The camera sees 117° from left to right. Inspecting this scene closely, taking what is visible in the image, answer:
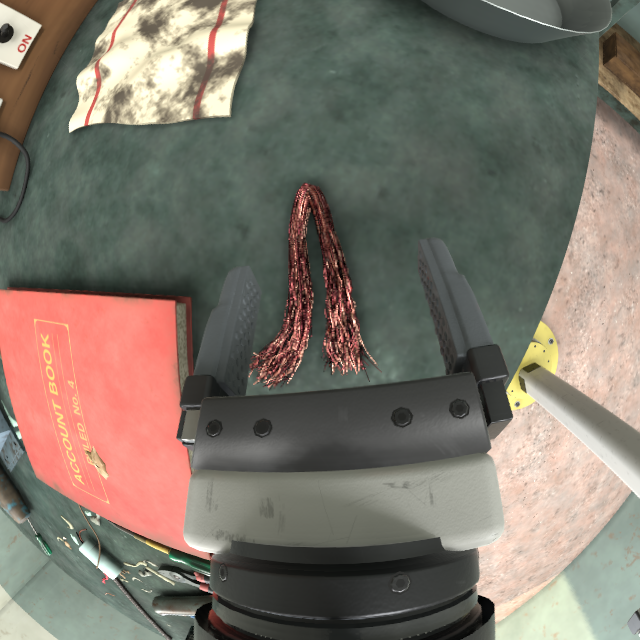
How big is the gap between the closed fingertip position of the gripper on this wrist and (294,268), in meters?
0.074

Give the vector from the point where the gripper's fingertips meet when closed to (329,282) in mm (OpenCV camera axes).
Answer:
(0, -1, 69)

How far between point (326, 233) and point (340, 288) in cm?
3.6

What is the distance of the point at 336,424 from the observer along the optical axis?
6.6 centimetres

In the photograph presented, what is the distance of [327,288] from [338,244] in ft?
0.097

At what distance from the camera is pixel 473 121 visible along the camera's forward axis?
0.567 ft

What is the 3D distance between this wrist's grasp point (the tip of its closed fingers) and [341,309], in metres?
0.072

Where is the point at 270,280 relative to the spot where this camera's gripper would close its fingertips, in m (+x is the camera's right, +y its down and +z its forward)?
(-0.040, -0.004, 0.083)

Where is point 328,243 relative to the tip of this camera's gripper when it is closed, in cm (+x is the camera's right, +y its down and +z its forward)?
(-0.1, -2.5, 6.4)

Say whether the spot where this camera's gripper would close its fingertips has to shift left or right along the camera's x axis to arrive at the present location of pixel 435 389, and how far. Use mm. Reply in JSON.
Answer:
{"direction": "right", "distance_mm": 20}

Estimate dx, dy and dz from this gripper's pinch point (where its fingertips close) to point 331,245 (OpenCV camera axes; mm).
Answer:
(1, -24, 64)

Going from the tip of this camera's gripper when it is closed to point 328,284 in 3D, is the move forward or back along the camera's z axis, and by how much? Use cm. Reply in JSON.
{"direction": "forward", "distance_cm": 7.1}

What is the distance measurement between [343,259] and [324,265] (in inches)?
0.54

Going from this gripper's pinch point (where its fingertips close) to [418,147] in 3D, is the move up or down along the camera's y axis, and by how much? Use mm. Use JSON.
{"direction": "up", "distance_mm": 94}

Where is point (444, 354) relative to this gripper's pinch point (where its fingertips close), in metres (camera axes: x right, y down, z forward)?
(0.034, 0.034, -0.033)

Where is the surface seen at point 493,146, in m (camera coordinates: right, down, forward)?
(0.122, -0.122, 0.174)

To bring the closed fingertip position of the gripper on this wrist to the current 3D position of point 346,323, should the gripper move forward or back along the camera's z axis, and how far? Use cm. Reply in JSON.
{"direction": "forward", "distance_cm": 7.1}

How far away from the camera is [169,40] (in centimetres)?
17.9

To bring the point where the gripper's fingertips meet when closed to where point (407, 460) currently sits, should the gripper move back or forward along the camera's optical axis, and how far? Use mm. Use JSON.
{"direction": "back", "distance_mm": 71}

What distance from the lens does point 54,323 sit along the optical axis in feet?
0.717
